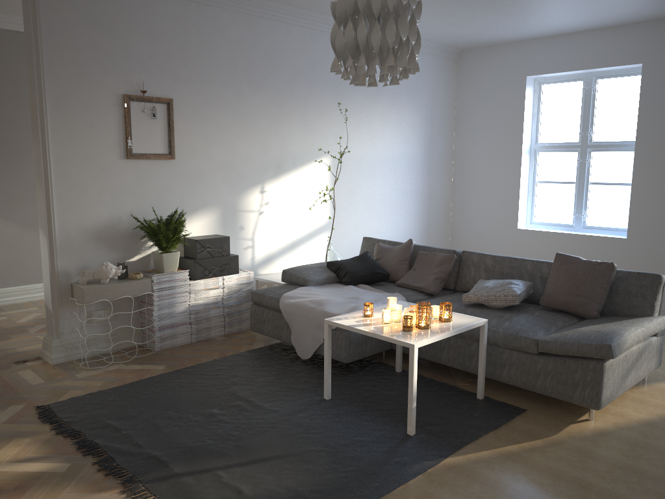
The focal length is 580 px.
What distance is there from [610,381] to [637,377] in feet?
1.52

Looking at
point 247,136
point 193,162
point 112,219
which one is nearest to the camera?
point 112,219

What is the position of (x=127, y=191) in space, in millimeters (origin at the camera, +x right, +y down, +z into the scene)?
(-1546, -507, 4346)

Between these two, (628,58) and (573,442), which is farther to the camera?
(628,58)

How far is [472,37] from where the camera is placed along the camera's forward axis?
6259 millimetres

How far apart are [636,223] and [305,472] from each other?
4652 millimetres

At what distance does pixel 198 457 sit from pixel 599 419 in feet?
7.27

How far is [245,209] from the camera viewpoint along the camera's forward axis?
16.8 feet

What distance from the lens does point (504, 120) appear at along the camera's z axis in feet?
21.9

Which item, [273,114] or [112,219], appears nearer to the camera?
[112,219]

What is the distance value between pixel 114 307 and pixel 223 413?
62.6 inches

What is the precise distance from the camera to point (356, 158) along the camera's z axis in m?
6.04

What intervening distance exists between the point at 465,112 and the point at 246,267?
3.55 m

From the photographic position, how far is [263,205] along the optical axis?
5261 mm

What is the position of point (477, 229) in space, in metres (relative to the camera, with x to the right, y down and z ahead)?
(1.79, -0.36, 7.10)

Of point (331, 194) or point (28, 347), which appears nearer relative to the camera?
point (28, 347)

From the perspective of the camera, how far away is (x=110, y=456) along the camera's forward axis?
2.80 m

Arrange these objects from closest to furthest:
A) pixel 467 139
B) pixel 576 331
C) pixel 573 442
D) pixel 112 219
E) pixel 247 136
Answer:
pixel 573 442
pixel 576 331
pixel 112 219
pixel 247 136
pixel 467 139

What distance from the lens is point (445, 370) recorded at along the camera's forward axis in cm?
401

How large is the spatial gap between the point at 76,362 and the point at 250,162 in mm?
2168

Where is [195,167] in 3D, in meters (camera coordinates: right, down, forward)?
(-1.12, -0.75, 4.73)

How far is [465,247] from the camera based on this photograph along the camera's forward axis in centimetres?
725

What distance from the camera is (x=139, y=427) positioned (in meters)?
3.11
